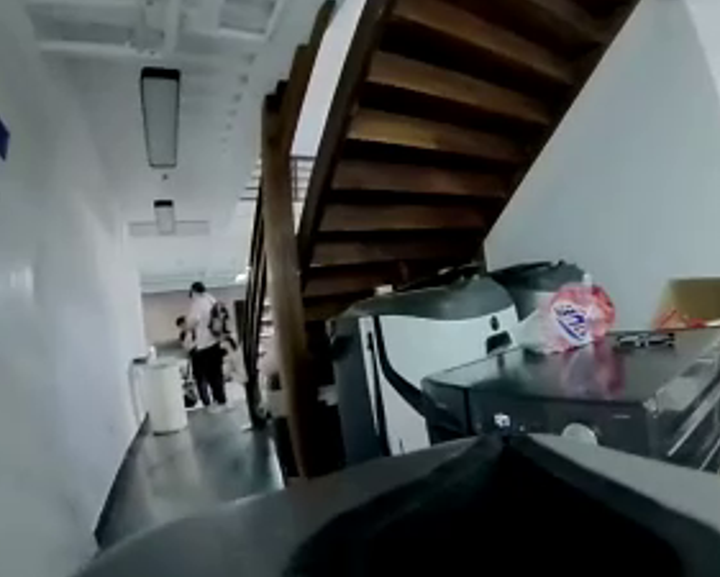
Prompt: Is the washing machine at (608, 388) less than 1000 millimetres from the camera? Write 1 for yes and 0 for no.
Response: 1

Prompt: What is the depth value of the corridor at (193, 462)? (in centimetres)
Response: It's 316.6 centimetres away.

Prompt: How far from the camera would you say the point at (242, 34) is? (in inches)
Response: About 66.5 inches.

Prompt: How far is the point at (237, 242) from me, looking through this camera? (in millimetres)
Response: That's 4830 millimetres.

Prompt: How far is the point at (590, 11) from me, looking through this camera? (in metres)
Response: Roughly 1.440 metres.

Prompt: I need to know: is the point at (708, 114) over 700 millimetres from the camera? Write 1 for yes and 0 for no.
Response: 1

